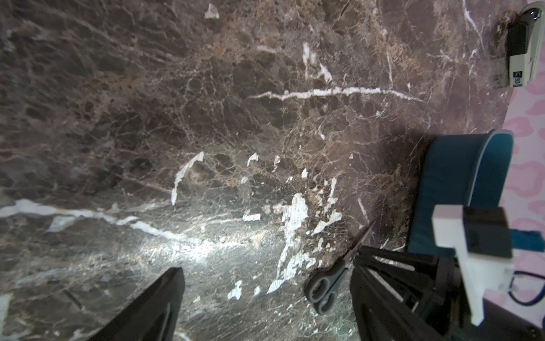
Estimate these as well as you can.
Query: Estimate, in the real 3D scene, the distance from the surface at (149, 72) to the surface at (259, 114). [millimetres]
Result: The distance separating the surface at (149, 72) and the surface at (259, 114) is roughly 80 millimetres.
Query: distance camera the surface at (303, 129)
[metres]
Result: From where the picture was taken, the surface at (303, 129) is about 0.186 metres away.
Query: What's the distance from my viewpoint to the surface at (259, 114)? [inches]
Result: From the viewpoint of this photo, the surface at (259, 114) is 6.3 inches away.
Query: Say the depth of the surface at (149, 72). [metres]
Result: The surface at (149, 72) sits 0.121 metres from the camera.
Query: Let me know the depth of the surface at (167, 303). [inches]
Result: The surface at (167, 303) sits 3.1 inches from the camera.
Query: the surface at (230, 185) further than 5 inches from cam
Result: Yes.
